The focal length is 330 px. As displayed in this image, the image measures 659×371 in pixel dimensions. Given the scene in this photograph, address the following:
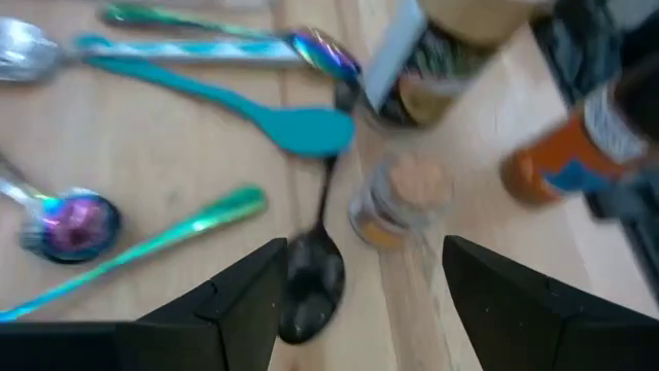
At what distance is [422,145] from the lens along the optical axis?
0.744 feet

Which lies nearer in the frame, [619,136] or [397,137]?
[619,136]

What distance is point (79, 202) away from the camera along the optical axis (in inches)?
5.97

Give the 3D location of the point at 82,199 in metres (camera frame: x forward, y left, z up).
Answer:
(0.152, 0.115, -0.005)

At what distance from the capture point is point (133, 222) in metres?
0.17

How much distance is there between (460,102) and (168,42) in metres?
0.20

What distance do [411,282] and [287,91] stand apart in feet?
0.47

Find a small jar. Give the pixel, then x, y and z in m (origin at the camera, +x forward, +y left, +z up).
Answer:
[400,196], at (0.143, -0.029, -0.003)

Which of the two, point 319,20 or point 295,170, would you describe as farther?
point 319,20

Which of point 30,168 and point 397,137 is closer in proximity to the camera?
point 30,168

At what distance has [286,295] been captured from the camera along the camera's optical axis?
0.16 meters

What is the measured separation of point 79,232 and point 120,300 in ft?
0.12

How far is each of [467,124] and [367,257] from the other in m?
0.13

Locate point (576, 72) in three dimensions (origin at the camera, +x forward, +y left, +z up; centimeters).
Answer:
(28.3, -20.9, 9.9)

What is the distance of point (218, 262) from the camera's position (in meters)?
0.17

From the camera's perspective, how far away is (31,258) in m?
0.15

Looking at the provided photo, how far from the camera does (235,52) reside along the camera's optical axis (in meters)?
0.21

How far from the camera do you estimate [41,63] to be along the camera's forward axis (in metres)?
0.19
